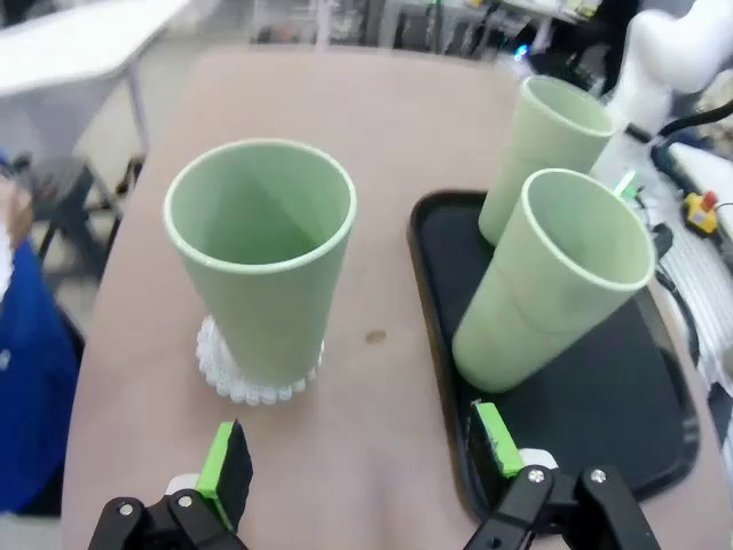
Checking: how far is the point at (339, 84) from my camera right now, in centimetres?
It's 56.9 centimetres away.
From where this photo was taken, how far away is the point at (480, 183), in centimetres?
It's 46.1 centimetres away.
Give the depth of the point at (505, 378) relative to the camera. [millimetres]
The depth is 277 millimetres.
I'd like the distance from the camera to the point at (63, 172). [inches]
41.4 inches.
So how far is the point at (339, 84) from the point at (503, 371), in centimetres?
Best guess: 48.1 centimetres.
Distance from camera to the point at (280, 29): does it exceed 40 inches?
Yes
